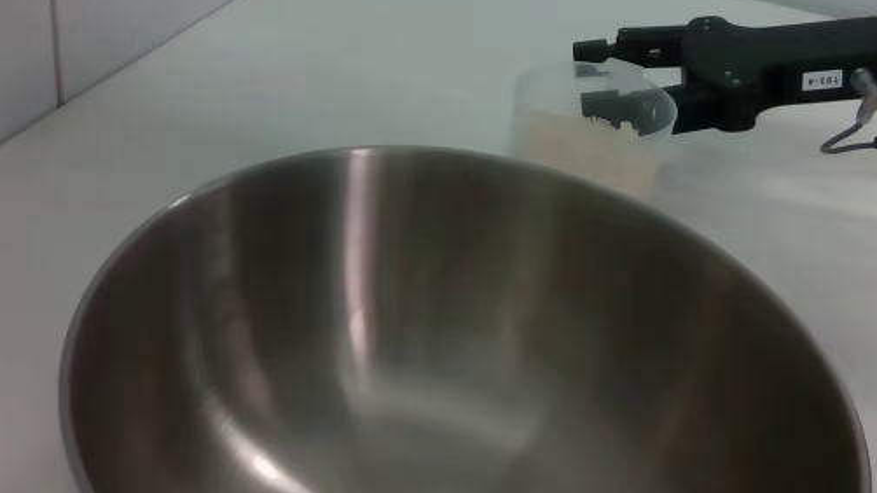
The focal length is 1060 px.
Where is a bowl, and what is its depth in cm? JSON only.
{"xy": [355, 348], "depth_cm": 40.4}
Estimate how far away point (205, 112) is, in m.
0.58
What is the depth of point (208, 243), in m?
0.36
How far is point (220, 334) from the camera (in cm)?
36.8
